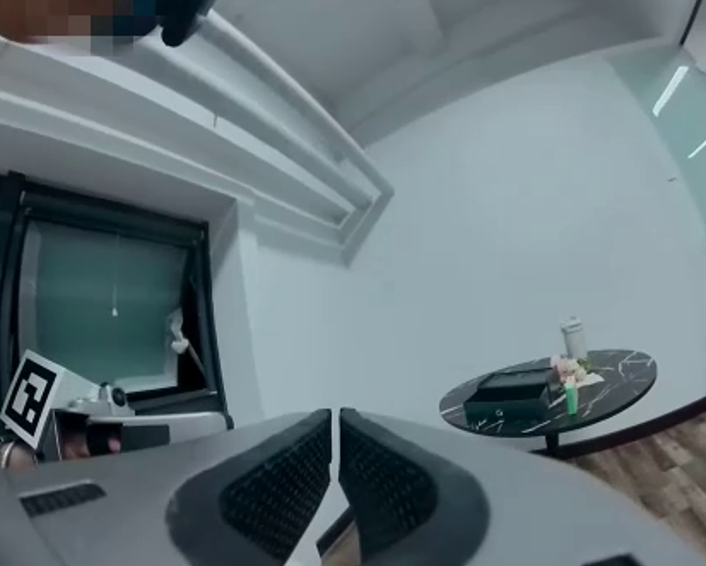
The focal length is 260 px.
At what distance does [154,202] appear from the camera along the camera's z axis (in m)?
0.947

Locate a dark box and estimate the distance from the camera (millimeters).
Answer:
(508,390), 704 millimeters

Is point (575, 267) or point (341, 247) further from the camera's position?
point (341, 247)

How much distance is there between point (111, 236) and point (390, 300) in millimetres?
1636

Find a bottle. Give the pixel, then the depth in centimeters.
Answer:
(573, 336), 81.9 centimeters

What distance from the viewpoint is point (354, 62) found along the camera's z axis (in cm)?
192.6

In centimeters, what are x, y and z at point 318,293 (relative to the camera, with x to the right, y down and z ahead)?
(-21.2, 6.4, 158.7)

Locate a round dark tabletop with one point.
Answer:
(619, 380)

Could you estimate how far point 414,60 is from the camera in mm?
1907

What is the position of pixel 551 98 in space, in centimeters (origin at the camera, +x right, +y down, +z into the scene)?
(134.1, -123.0, 127.7)

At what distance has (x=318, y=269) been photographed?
5.450 feet

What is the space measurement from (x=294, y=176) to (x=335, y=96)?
1.439m

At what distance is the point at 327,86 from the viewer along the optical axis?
6.902 ft

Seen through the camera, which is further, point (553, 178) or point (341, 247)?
point (341, 247)

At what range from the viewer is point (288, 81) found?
840 millimetres

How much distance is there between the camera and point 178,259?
3.805ft

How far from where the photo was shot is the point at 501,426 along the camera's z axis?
59.2cm

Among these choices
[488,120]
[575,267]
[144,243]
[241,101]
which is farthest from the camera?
[488,120]

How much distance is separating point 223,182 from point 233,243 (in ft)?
0.981

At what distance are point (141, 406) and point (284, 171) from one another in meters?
1.363
